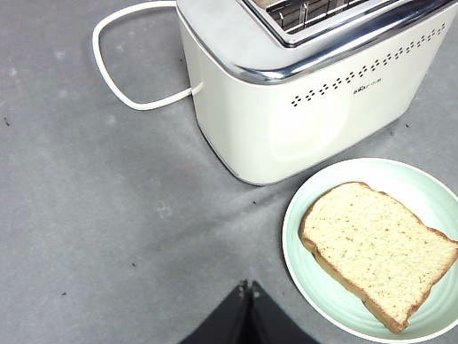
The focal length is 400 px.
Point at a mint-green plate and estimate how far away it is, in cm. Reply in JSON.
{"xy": [410, 185], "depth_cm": 45.2}
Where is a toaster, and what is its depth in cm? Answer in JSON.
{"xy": [296, 79], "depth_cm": 31.0}
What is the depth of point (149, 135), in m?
0.50
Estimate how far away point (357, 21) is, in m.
0.32
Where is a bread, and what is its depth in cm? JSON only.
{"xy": [360, 234], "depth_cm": 41.1}
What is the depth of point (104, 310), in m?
0.41
